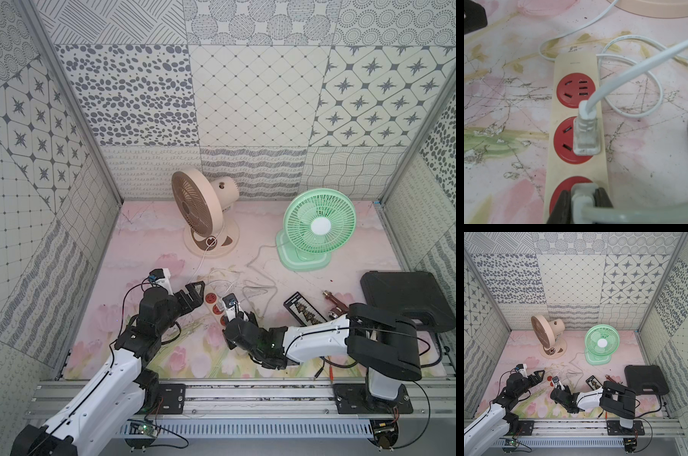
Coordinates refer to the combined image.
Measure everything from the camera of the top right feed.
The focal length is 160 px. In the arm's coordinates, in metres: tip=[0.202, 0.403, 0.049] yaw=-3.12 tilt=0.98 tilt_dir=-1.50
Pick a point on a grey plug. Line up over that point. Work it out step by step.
Grey plug: at (583, 215)
Going straight down, the gripper lands at: (581, 197)
Offset right in the picture: about 0.002 m
Offset up in the picture: about -0.008 m
Picture right, in the arm's axes = (cos(yaw), sin(yaw)) = (cos(-3.12), sin(-3.12)) = (-1.000, -0.022)
Picture up, in the arm's axes = (-sin(yaw), cos(yaw)) = (0.022, -1.000)
Move = offset right * picture right + offset up * picture up = 0.002 * (-1.000, -0.022) + (-0.008) * (0.022, -1.000) = (-0.002, 0.008) m
Target = tip + move = (0.202, 0.403) + (-0.002, 0.008) = (0.200, 0.411) m
Length of the move = sqrt((-0.002)^2 + 0.008^2) = 0.008 m
Lined up before the move (within 0.02 m)? 0.008 < 0.02, so yes
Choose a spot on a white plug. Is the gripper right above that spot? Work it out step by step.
White plug: at (586, 131)
Going straight down, the gripper lands at: (581, 197)
Offset right in the picture: about 0.004 m
Offset up in the picture: about 0.033 m
Picture right, in the arm's axes = (cos(yaw), sin(yaw)) = (cos(-3.12), sin(-3.12)) = (-1.000, -0.022)
Picture up, in the arm's axes = (-sin(yaw), cos(yaw)) = (0.022, -1.000)
Move = offset right * picture right + offset up * picture up = 0.004 * (-1.000, -0.022) + 0.033 * (0.022, -1.000) = (-0.003, -0.033) m
Target = tip + move = (0.202, 0.403) + (-0.003, -0.033) = (0.199, 0.370) m
Length of the move = sqrt((-0.003)^2 + (-0.033)^2) = 0.033 m
Lined up (within 0.02 m)? 0.033 >= 0.02, so no
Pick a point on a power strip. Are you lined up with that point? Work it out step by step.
Power strip: at (576, 66)
Going straight down, the gripper lands at: (581, 197)
Offset right in the picture: about -0.008 m
Offset up in the picture: about 0.113 m
Picture right, in the arm's axes = (cos(yaw), sin(yaw)) = (cos(-3.12), sin(-3.12)) = (-1.000, -0.022)
Picture up, in the arm's axes = (-sin(yaw), cos(yaw)) = (0.022, -1.000)
Move = offset right * picture right + offset up * picture up = -0.008 * (-1.000, -0.022) + 0.113 * (0.022, -1.000) = (0.010, -0.113) m
Target = tip + move = (0.202, 0.403) + (0.010, -0.113) = (0.212, 0.290) m
Length of the move = sqrt(0.010^2 + (-0.113)^2) = 0.113 m
Lined up (within 0.02 m)? 0.113 >= 0.02, so no
